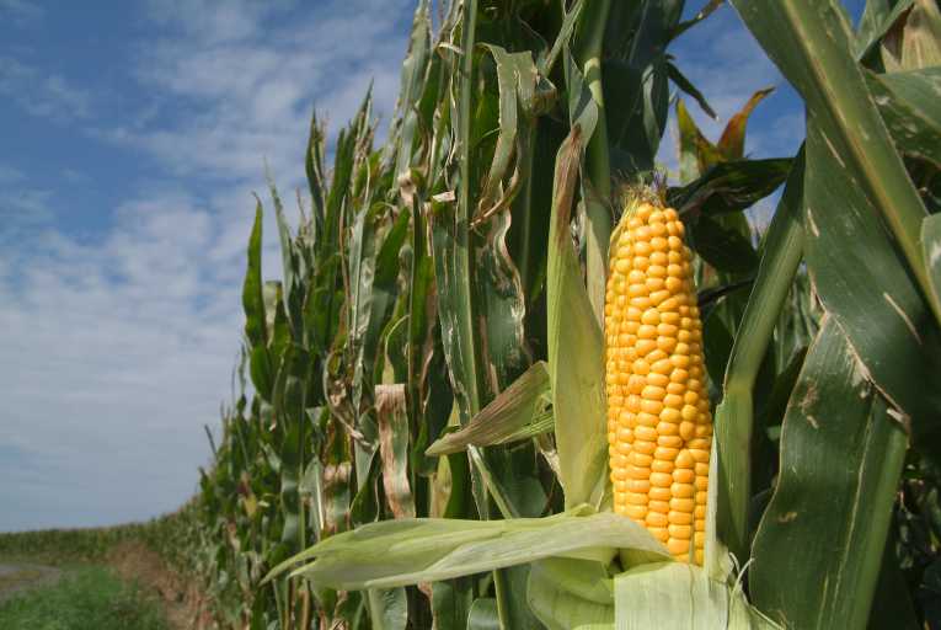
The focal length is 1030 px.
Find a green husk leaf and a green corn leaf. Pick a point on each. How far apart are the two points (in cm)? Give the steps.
Green husk leaf: pixel (465, 546), depth: about 48.3 cm
Green corn leaf: pixel (750, 364), depth: about 51.0 cm
Offset across the image: about 16.4 cm
Depth offset = 51.0 - 48.3 = 2.7 cm
Total distance = sqrt(offset across the image^2 + depth offset^2) = sqrt(16.4^2 + 2.7^2) = 16.6 cm
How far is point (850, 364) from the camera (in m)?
0.47
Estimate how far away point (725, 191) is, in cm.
65.3
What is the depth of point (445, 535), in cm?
49.3
